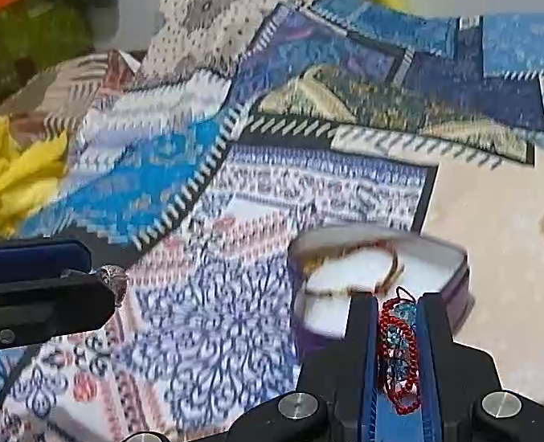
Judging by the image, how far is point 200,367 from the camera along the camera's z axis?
0.26 meters

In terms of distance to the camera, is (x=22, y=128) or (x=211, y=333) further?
(x=22, y=128)

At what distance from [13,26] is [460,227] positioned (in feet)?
5.37

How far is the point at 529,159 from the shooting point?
1.147 ft

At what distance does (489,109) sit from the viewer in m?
0.58

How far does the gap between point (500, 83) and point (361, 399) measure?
0.65 meters

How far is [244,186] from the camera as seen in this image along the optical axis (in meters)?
0.38

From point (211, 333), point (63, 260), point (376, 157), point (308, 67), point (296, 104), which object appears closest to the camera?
point (63, 260)

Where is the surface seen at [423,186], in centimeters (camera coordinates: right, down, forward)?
(10.6, -2.5, 34.0)

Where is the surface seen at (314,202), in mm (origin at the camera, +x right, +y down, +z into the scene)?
(30, -13, 354)

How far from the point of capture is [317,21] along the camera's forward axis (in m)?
0.72

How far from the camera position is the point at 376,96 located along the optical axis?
0.42m

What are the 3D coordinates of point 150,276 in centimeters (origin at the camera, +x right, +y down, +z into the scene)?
(-8.0, 3.6, 31.7)

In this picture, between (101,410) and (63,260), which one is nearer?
(63,260)

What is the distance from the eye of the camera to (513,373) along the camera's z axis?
20.9cm

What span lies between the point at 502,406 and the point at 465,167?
0.30 metres

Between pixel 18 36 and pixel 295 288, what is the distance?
1.63 metres

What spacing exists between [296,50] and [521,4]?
3.278ft

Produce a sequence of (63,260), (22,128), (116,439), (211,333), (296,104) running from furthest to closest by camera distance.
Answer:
1. (22,128)
2. (296,104)
3. (211,333)
4. (116,439)
5. (63,260)

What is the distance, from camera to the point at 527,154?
35.3 cm

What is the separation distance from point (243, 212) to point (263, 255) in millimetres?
42

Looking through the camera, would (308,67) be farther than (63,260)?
Yes

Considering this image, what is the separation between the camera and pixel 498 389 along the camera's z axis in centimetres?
8.0
